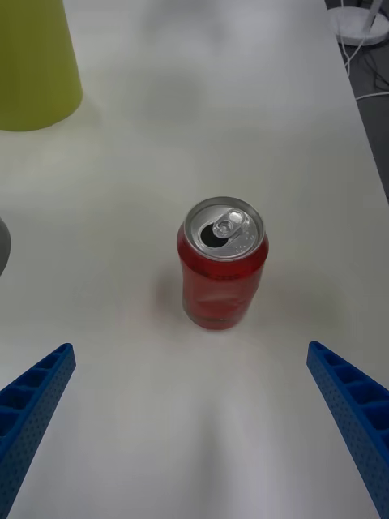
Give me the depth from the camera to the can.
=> Approximately 20.7 centimetres.
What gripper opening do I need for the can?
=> Approximately 5.9 centimetres.
